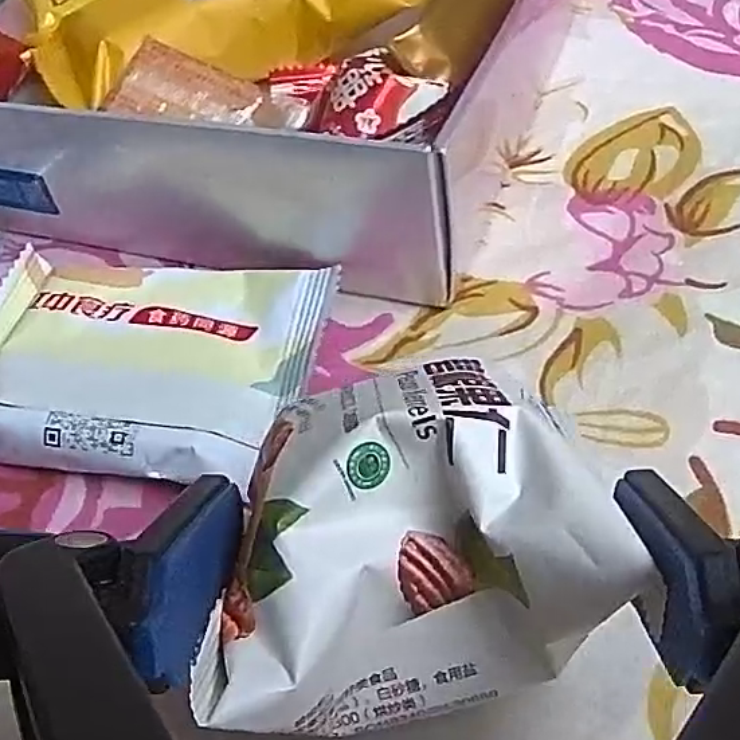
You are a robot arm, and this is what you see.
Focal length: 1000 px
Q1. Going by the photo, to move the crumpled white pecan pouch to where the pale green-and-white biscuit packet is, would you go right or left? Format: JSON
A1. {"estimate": "left"}

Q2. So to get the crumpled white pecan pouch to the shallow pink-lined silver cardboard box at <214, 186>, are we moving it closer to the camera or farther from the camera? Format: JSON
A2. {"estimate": "farther"}

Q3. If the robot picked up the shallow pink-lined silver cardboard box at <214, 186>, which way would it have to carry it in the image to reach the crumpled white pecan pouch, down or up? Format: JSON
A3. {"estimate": "down"}

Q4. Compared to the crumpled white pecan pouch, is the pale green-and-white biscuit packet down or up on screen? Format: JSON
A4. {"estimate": "up"}

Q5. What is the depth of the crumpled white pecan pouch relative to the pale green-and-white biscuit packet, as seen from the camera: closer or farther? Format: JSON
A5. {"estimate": "closer"}

